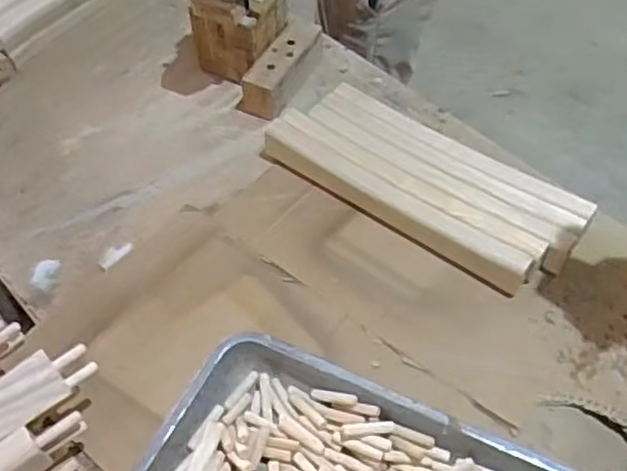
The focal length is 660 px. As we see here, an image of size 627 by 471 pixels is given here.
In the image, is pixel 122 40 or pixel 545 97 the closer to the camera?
pixel 122 40

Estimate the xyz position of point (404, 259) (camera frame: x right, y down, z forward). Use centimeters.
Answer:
(10.6, 2.8, 77.2)

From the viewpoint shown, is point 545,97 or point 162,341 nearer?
point 162,341

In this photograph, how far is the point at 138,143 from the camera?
898 mm

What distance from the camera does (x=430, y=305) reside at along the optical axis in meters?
0.740

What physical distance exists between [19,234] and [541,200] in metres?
0.629

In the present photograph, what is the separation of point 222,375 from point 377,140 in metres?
0.355

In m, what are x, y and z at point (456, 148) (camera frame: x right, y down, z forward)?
(0.178, -0.108, 0.824)

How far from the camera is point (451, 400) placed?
67.7 centimetres

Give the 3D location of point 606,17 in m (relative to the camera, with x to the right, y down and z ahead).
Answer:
(0.931, -0.691, 2.102)

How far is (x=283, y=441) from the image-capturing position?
0.627 metres

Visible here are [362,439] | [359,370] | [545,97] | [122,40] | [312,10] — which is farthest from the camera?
[545,97]

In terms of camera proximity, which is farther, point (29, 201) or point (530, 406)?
point (29, 201)

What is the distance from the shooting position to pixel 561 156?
1.793m

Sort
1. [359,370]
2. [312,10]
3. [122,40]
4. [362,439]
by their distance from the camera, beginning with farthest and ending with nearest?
1. [312,10]
2. [122,40]
3. [359,370]
4. [362,439]

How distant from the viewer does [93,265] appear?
780 millimetres

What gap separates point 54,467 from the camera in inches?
24.27

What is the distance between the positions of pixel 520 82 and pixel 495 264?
145.1 cm

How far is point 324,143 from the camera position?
0.832 meters

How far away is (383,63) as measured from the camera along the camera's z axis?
4.056 ft

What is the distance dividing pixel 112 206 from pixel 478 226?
452 millimetres

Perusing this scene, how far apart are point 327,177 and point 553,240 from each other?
0.277 meters

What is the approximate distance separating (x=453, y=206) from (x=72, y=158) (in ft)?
1.657
